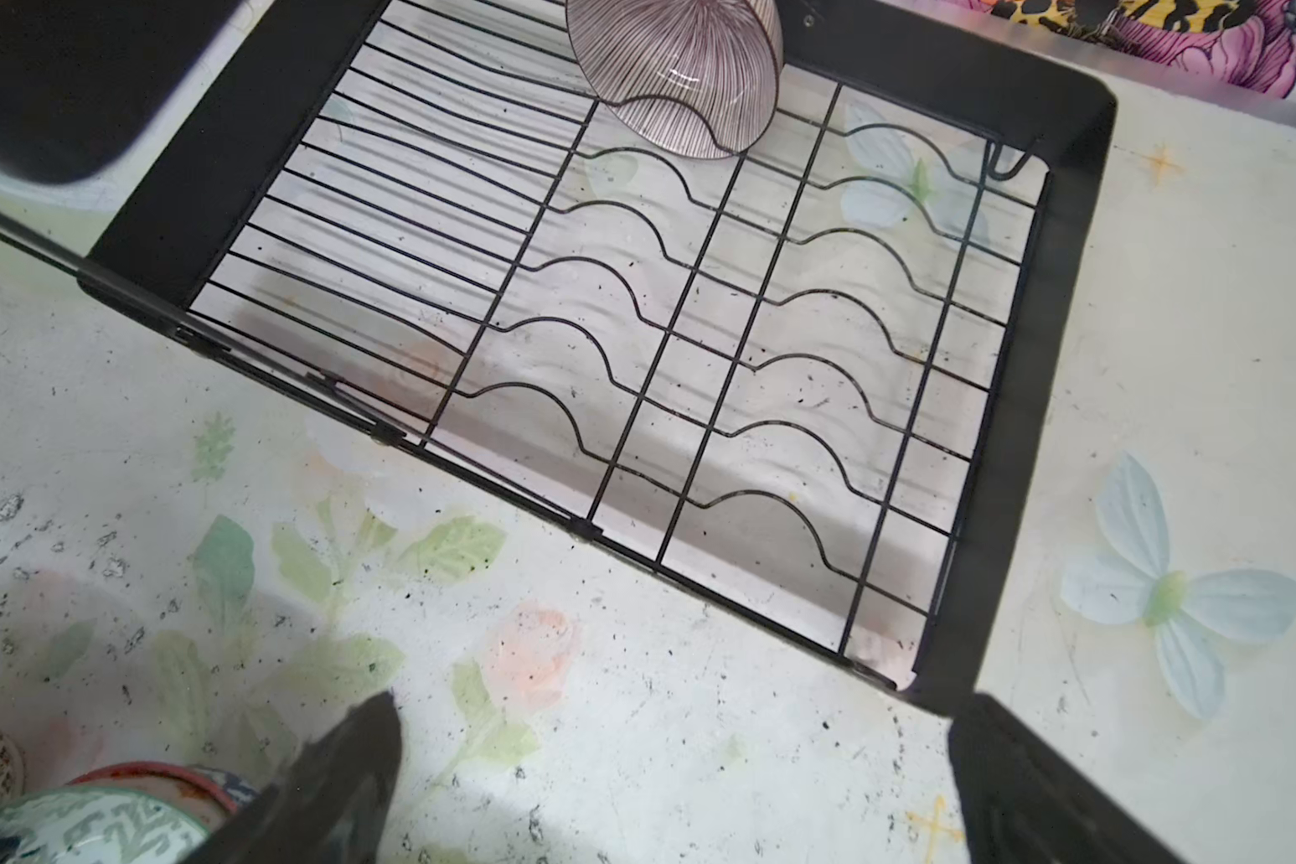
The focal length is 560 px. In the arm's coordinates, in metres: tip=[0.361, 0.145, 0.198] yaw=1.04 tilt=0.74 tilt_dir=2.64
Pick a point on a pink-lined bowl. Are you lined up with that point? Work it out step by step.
Pink-lined bowl: at (673, 24)
Going straight down, the gripper lands at: (682, 628)
Gap right in the image ~ -0.002 m
Gap up in the image ~ 0.292 m
Image right, in the arm's axes = (cos(yaw), sin(yaw)) = (cos(1.04), sin(1.04)) = (0.506, 0.862)
Image up, in the arm's axes = (-sin(yaw), cos(yaw)) = (-0.862, 0.506)
Move = gap right * image right + gap up * image up = -0.002 * (0.506, 0.862) + 0.292 * (-0.862, 0.506) = (-0.253, 0.146) m
Target = tip + move = (0.361, 0.145) + (-0.253, 0.146) = (0.108, 0.291) m
Length of the move = sqrt((-0.253)**2 + 0.146**2) = 0.292 m
Lined up (within 0.02 m)? 0.292 >= 0.02, so no
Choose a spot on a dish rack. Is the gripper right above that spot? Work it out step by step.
Dish rack: at (734, 359)
Going straight down, the gripper lands at: (682, 628)
Gap right in the image ~ 0.028 m
Gap up in the image ~ 0.122 m
Image right, in the arm's axes = (cos(yaw), sin(yaw)) = (cos(1.04), sin(1.04)) = (0.506, 0.862)
Image up, in the arm's axes = (-sin(yaw), cos(yaw)) = (-0.862, 0.506)
Move = gap right * image right + gap up * image up = 0.028 * (0.506, 0.862) + 0.122 * (-0.862, 0.506) = (-0.091, 0.086) m
Target = tip + move = (0.361, 0.145) + (-0.091, 0.086) = (0.270, 0.231) m
Length of the move = sqrt((-0.091)**2 + 0.086**2) = 0.125 m
Lined up (within 0.02 m)? 0.125 >= 0.02, so no
